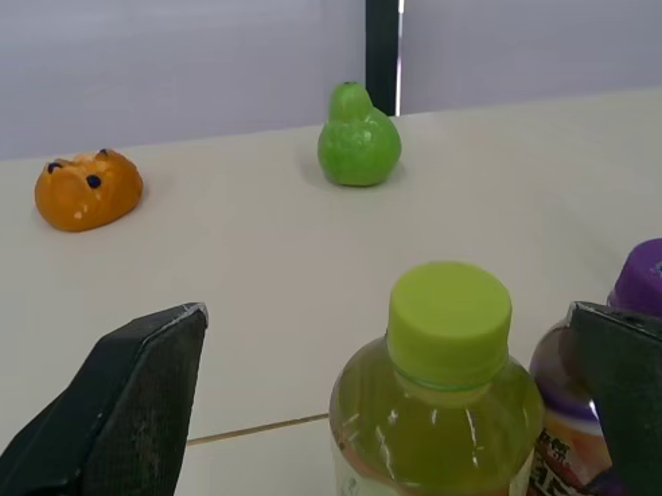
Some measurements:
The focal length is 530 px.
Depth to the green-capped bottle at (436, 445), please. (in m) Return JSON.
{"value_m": 0.126}
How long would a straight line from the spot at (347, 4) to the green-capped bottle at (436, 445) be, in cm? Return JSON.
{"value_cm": 66.8}
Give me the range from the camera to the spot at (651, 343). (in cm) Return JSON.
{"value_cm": 7.5}
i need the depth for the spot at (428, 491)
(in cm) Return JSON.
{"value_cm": 12.7}
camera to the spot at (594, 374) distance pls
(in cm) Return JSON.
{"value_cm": 9.2}
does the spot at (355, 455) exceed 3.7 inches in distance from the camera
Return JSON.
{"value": true}
